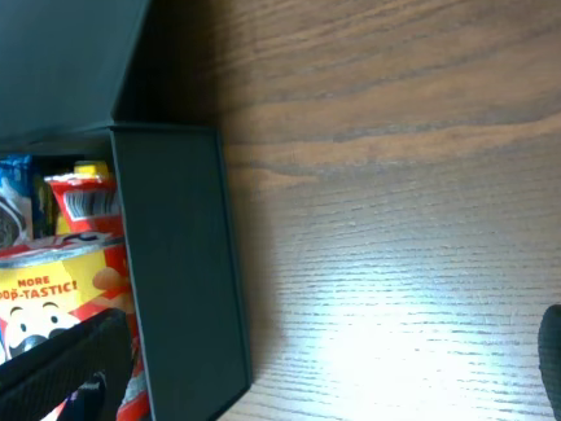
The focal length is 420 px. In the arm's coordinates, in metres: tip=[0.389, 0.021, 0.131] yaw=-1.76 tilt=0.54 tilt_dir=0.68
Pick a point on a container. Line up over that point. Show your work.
Container: pixel (171, 253)
Going straight down, the gripper lands at: (441, 230)
Error right in the image ≈ -0.138 m
Error up in the image ≈ -0.015 m
Image right, in the arm's axes = (cos(yaw), sin(yaw)) = (cos(-1.76), sin(-1.76)) = (-0.188, -0.982)
Image up, in the arm's axes = (-sin(yaw), cos(yaw)) = (0.982, -0.188)
Move = error right × image right + error up × image up = -0.138 × (-0.188, -0.982) + (-0.015) × (0.982, -0.188) = (0.011, 0.138) m
Target = tip + move = (0.389, 0.021) + (0.011, 0.138) = (0.400, 0.159) m
Distance to move = √(0.011² + 0.138²) = 0.138 m
Lined up before moving (within 0.02 m)? 0.138 ≥ 0.02, so no
